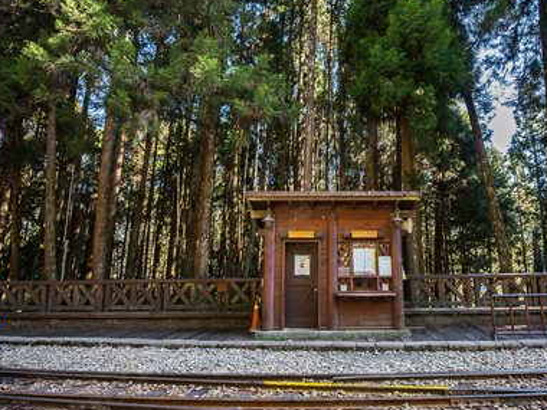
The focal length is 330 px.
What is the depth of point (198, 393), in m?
4.852
